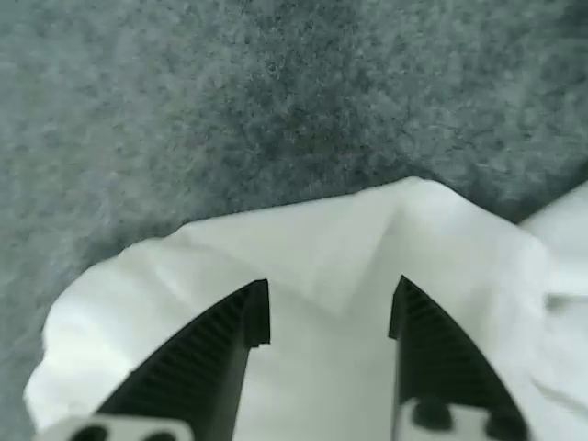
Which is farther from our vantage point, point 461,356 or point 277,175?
point 277,175

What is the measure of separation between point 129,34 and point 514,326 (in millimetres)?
193

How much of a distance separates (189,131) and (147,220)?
0.136 ft

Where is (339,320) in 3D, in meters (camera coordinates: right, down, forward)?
(0.018, 0.038, 0.159)

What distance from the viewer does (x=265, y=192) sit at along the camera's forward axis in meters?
0.17

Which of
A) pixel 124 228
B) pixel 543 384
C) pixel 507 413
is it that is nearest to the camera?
pixel 507 413

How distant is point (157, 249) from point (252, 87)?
76 millimetres

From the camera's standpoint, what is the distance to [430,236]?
15.3 centimetres

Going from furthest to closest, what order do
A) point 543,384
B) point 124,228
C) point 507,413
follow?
1. point 124,228
2. point 543,384
3. point 507,413

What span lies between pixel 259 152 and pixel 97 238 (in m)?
0.08

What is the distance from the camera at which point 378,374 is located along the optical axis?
15.5 cm

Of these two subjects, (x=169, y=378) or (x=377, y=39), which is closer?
(x=169, y=378)

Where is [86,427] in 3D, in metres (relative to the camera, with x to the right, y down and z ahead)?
(-0.035, 0.035, 0.071)

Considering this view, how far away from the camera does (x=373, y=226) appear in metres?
0.16

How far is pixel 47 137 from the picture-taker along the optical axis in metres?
0.19

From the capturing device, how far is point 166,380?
88mm

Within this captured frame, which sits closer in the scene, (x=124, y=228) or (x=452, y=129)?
(x=452, y=129)

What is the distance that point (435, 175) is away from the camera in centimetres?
15.4

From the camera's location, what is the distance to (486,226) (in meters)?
0.15

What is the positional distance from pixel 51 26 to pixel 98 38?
0.03 m

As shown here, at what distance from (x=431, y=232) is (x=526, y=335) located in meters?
0.05

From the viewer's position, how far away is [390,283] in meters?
0.15

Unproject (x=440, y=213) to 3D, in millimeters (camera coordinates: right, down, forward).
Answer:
(55, -3, 153)
